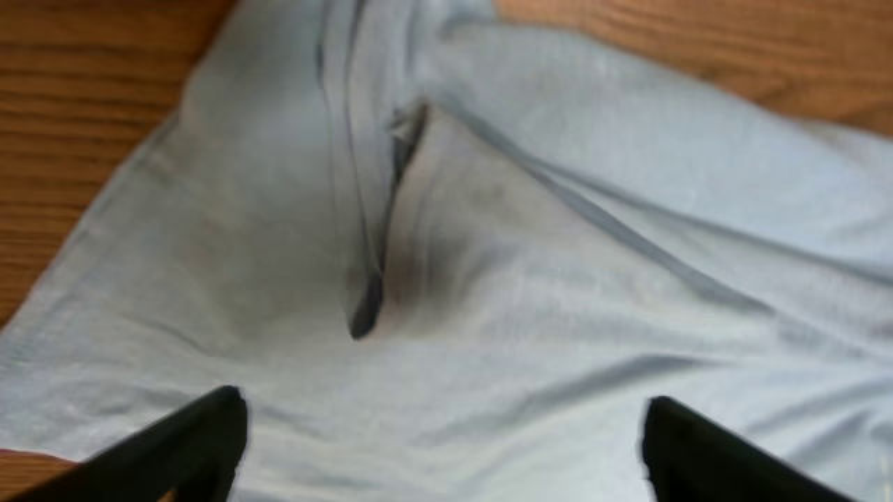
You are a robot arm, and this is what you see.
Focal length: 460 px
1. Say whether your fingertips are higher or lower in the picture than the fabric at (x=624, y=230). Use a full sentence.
In the picture, the fingertips appear lower than the fabric at (x=624, y=230).
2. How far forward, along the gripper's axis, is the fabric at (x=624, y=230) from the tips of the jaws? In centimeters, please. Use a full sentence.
Ignoring sideways offset, the fabric at (x=624, y=230) is ahead of the fingertips along the gripper's pointing direction by 10.0 centimeters.
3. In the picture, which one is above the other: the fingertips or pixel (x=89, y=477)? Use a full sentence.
In the picture, the fingertips are above pixel (x=89, y=477).
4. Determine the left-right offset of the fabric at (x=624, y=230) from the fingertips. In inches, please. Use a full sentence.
Laterally, the fabric at (x=624, y=230) lies away from the gripper tips by 2.9 inches to the right.
